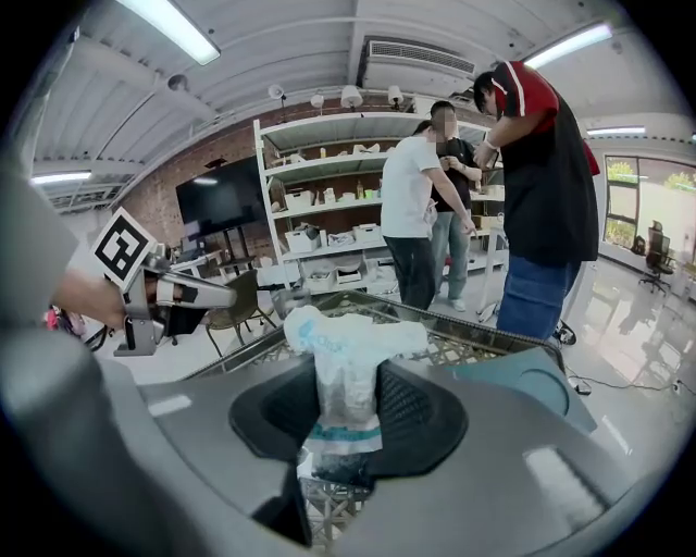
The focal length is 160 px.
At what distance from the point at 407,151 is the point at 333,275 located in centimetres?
136.5

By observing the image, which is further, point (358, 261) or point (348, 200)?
point (358, 261)

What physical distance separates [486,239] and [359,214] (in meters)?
1.982

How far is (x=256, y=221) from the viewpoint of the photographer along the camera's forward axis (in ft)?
5.198

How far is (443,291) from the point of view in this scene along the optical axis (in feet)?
5.356

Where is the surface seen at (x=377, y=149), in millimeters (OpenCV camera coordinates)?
(261, -1174, 1327)

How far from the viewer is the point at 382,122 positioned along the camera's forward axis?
1.271 meters

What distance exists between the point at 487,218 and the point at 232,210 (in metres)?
2.929

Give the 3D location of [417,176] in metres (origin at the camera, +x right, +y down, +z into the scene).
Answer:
(0.345, -0.499, 0.741)

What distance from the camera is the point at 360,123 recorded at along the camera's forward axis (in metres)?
1.274

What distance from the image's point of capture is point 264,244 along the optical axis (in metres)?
2.100

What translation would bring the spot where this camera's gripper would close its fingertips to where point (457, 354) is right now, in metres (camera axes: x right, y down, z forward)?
(0.220, 0.109, 0.166)

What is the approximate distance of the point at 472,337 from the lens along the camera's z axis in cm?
29.1

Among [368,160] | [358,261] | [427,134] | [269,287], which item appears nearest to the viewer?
[427,134]

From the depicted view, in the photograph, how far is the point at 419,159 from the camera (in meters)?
0.697

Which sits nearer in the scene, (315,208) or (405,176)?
(405,176)

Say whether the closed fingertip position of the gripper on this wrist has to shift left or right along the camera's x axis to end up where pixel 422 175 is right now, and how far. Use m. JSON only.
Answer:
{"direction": "right", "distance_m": 0.383}

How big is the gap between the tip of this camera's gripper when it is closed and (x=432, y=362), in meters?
0.260

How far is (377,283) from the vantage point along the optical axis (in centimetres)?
159.1

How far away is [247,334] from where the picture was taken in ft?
4.404

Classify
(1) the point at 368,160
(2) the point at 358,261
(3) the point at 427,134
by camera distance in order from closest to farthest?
(3) the point at 427,134 < (1) the point at 368,160 < (2) the point at 358,261

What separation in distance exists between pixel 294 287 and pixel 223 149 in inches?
85.52

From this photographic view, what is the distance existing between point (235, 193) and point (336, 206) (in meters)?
1.127

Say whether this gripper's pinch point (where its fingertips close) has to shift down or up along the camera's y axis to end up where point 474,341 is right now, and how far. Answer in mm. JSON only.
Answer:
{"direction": "down", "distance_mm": 92}

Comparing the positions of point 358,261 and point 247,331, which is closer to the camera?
point 247,331

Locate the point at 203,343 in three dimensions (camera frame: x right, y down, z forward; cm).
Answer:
(-145.9, 70.0, 122.9)

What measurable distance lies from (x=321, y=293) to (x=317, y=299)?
16.6 centimetres
